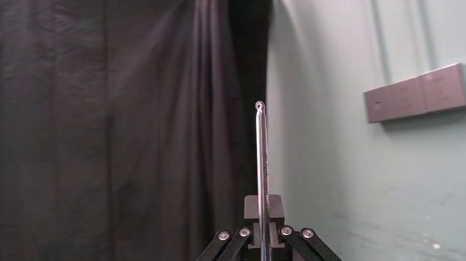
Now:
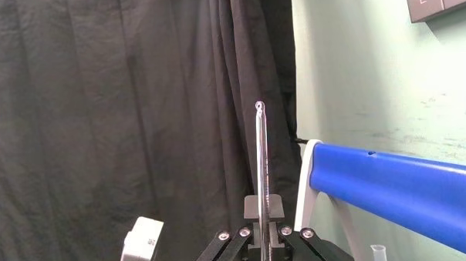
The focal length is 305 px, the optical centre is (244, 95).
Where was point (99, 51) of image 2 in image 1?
[79, 109]
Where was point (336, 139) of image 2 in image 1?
[300, 214]
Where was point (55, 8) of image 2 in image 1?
[42, 63]
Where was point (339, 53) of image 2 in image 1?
[306, 134]
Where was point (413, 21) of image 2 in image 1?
[369, 121]
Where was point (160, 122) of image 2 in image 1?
[130, 184]
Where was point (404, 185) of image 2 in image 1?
out of view
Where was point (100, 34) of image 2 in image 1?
[82, 92]
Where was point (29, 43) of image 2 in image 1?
[8, 94]
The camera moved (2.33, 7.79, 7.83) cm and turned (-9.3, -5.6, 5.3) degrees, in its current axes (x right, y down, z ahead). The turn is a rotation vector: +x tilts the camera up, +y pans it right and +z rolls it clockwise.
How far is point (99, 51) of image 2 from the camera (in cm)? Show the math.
Same point in image 1: (79, 109)
Lens distortion: small
Without the rotation = (79, 109) rotated by (9.3, 5.6, -5.3) degrees = (115, 73)
Disparity in y = 73 - 51 = 22 px
Pixels from centre = 73 - 95 = -22 px
Depth = (focal length × move down - pixels from centre × move ahead) / disparity = (305 × 7.79 - (-22) × 7.83) / 22 = (2375.95 - (-172.26)) / 22 = 2548.21 / 22 = 115.8 cm
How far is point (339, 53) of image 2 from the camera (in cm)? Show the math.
Same point in image 1: (306, 134)
Lens distortion: small
Without the rotation = (306, 134) rotated by (9.3, 5.6, -5.3) degrees = (338, 77)
Disparity in y = 77 - 53 = 24 px
Pixels from centre = 77 - 95 = -18 px
Depth = (focal length × move down - pixels from centre × move ahead) / disparity = (305 × 7.79 - (-18) × 7.83) / 24 = (2375.95 - (-140.94)) / 24 = 2516.89 / 24 = 104.9 cm
